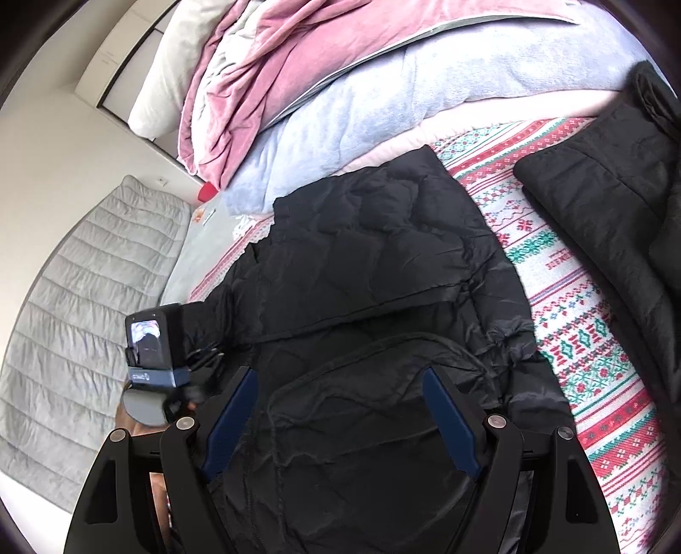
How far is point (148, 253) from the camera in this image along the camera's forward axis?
1037 mm

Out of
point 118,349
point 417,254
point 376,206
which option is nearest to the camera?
point 417,254

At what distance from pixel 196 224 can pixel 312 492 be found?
146.4 cm

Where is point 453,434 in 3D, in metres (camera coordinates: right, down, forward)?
(0.039, 0.048, 0.077)

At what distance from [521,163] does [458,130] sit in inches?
6.07

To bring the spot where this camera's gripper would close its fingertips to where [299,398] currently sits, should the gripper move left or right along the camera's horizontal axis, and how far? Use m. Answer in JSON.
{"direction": "left", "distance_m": 0.040}

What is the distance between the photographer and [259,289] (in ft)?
1.234

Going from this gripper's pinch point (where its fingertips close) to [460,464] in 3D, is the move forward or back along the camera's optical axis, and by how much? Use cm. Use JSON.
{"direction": "back", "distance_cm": 6.3}

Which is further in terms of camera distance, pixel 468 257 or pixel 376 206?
pixel 376 206

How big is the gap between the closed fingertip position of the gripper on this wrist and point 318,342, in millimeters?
144

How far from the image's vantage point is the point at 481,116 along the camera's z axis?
0.249m

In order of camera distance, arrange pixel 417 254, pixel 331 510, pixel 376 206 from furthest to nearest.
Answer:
pixel 376 206, pixel 417 254, pixel 331 510

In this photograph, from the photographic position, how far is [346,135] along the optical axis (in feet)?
1.104

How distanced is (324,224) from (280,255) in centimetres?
8.6

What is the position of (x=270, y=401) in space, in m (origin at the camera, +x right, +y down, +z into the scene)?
(-0.075, 0.110, 0.256)

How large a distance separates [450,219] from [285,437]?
0.268 metres

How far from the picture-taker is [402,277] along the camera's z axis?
0.733 ft

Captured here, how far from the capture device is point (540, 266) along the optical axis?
17.4 centimetres

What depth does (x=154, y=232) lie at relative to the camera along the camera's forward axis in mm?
1119

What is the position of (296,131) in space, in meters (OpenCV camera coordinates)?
(-0.074, -0.274, 0.368)

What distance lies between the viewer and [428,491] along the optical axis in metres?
0.129

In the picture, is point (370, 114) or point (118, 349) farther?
point (118, 349)

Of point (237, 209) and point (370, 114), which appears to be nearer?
point (370, 114)

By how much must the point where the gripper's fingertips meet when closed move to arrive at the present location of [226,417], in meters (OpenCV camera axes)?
(-0.040, 0.004, -0.054)

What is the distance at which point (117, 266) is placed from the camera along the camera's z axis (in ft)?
2.853

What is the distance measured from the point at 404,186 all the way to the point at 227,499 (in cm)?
43.1
